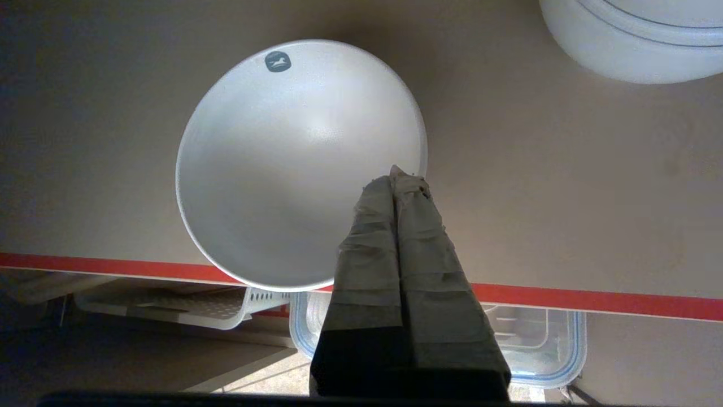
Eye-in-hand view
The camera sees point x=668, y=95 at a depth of 20.1 centimeters.
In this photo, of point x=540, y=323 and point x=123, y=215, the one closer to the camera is point x=123, y=215.
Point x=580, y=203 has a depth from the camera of 20.0 centimeters.
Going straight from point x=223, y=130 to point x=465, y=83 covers 14.7 centimeters.
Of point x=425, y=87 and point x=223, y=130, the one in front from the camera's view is point x=223, y=130.
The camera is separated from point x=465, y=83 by 22.8 centimeters.
